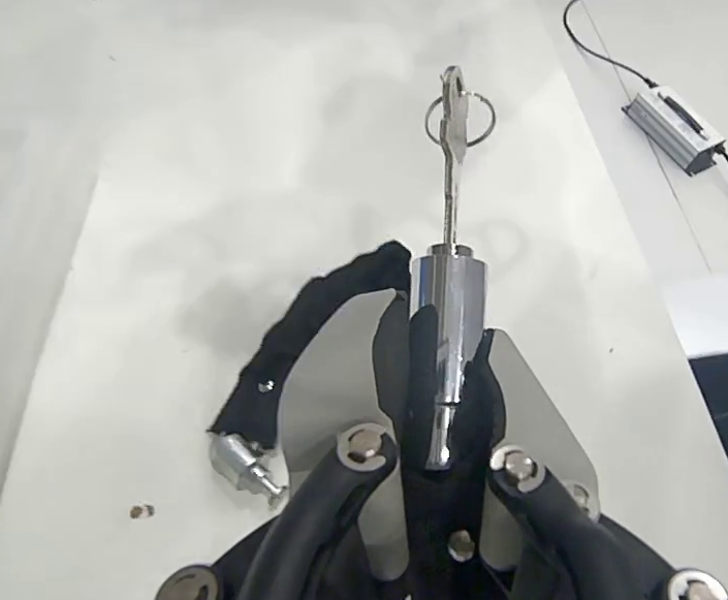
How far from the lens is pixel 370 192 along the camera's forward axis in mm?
320

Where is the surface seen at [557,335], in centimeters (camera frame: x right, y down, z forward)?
(11.0, 2.0, 27.1)

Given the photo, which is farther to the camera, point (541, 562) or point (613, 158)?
point (613, 158)

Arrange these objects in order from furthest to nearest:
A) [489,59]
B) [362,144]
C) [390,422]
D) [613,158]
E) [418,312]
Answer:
[613,158] > [489,59] > [362,144] > [418,312] > [390,422]

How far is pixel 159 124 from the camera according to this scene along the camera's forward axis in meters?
0.339

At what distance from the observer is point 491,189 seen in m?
0.329

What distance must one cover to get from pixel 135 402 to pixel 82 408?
0.023 meters

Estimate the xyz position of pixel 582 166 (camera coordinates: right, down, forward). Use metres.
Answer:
(0.159, -0.099, 0.349)

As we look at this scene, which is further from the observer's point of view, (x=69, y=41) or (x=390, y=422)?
(x=69, y=41)

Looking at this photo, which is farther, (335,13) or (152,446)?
(335,13)

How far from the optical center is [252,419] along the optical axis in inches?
8.94

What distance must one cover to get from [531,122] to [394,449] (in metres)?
0.351

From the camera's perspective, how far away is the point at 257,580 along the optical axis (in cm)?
6.7

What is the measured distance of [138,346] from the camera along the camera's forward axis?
0.256 metres

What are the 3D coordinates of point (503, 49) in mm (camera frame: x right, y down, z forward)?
(117, -213, 418)

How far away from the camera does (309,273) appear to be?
28.5 cm

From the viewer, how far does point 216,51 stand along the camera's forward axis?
38.3 cm

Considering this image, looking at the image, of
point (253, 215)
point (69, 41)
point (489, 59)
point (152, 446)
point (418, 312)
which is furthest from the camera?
point (489, 59)

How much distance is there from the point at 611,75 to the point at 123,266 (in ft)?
5.336

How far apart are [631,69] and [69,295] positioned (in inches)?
68.52

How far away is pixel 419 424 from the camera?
10.4cm

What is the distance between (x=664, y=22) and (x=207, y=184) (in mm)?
2023

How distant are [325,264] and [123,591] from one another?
0.178 m
